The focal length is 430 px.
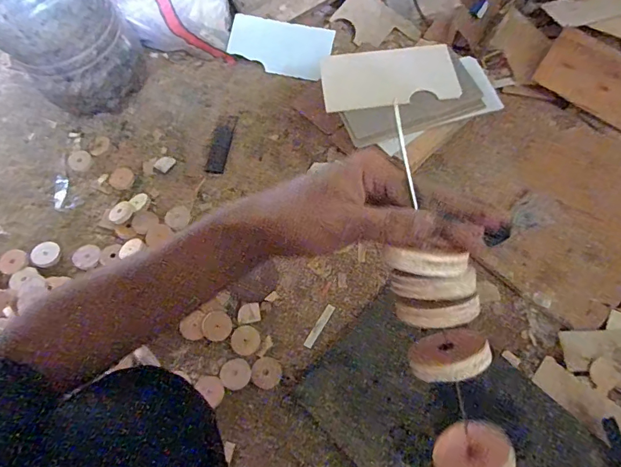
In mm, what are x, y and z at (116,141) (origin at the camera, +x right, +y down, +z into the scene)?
(-462, -219, 1015)

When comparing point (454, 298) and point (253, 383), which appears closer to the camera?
point (454, 298)

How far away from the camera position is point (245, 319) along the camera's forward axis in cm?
78.2

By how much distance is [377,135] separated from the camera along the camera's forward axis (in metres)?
0.776

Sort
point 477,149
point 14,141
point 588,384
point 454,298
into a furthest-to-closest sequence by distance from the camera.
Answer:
point 14,141 → point 477,149 → point 588,384 → point 454,298

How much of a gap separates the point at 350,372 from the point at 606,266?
49.4cm

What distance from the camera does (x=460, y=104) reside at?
2.539 feet

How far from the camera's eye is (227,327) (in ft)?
2.549

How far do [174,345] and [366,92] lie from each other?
0.577m

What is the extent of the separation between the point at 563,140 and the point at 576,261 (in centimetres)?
27.2

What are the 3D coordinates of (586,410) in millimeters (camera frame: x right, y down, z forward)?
(424, 271, 654)

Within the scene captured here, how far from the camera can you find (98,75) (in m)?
0.937

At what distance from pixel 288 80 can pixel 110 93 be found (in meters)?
0.417

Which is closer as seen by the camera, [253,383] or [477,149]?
[253,383]

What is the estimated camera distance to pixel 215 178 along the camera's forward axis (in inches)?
36.58

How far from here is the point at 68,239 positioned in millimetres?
890

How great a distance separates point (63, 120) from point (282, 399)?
0.870 m

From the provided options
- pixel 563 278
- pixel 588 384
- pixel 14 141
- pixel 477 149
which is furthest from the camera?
pixel 14 141

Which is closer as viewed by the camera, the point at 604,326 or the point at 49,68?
the point at 604,326

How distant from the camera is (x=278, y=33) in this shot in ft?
3.405

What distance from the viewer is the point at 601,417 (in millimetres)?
641

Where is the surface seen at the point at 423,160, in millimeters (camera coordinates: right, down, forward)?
(229, -148, 865)

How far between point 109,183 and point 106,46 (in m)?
0.291
